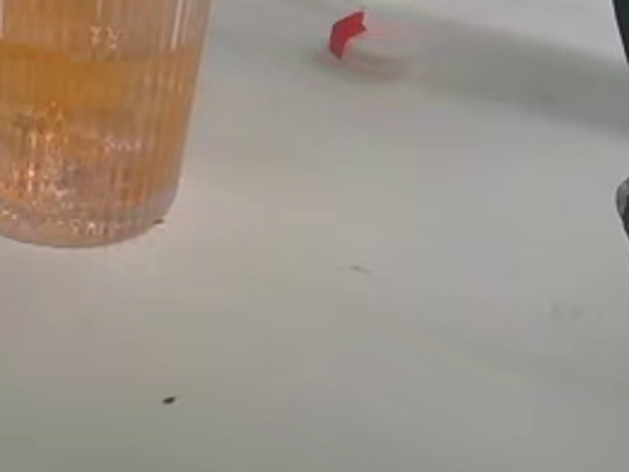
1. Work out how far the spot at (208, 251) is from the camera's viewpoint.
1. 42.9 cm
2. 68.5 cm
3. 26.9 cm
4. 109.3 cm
3
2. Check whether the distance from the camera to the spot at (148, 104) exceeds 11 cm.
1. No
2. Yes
2
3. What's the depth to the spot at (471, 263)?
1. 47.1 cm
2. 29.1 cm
2
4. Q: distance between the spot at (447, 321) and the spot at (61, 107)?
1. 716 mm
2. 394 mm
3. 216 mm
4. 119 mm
4
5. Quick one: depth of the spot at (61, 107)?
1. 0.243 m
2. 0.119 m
1
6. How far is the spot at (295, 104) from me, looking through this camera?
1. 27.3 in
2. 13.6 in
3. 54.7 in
2
